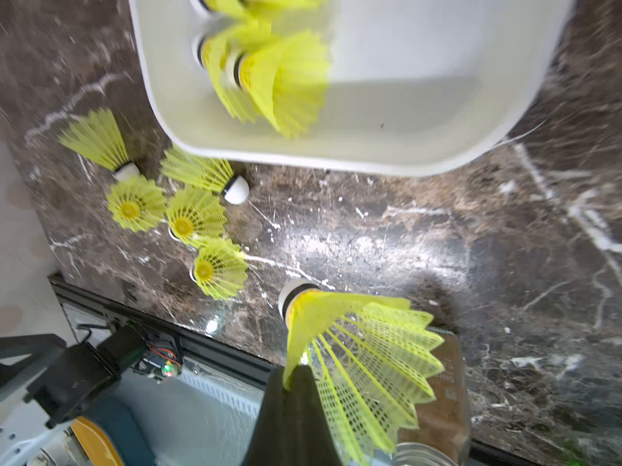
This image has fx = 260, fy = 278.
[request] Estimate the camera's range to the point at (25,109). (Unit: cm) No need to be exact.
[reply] 37 centimeters or so.
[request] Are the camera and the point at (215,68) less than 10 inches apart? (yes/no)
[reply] Yes
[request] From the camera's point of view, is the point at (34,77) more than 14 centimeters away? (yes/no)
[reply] Yes
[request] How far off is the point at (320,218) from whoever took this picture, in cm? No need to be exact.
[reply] That's 25 centimeters.
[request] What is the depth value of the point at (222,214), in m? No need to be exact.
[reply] Maybe 0.29 meters.
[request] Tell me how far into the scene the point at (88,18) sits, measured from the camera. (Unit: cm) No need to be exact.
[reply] Estimated at 27 centimeters.
